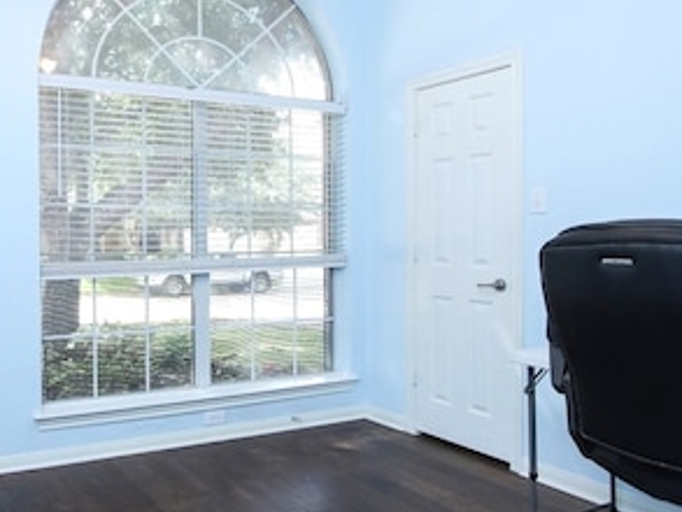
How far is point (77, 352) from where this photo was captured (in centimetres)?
322

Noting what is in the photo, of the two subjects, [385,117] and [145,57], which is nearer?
[145,57]

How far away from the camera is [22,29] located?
114 inches

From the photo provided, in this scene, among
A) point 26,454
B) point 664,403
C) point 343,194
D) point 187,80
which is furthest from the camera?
point 343,194

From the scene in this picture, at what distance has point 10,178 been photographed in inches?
113

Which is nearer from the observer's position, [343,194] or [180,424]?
[180,424]

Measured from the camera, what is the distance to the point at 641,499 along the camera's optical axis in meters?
2.95

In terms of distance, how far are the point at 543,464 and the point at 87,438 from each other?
2.19 meters

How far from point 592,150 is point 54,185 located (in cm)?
250

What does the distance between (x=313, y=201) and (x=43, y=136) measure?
1708 millimetres

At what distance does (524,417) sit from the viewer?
3.38 meters

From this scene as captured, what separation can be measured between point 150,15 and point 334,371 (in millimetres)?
2422

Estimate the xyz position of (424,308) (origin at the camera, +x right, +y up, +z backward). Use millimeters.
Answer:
(428, -291, -3886)

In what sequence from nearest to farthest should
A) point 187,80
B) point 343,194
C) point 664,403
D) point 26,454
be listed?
point 664,403 → point 26,454 → point 187,80 → point 343,194

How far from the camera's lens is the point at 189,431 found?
3.50m

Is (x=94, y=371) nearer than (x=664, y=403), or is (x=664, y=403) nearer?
(x=664, y=403)

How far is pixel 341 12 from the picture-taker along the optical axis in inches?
160

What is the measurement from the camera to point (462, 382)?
3675 mm

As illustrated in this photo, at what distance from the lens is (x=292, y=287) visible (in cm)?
403

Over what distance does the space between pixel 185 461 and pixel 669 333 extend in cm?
227

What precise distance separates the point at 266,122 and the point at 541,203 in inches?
61.5

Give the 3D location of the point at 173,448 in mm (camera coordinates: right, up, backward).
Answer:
(-912, -1029, -3408)

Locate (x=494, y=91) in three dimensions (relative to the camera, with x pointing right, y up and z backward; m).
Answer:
(0.72, 0.82, -3.44)
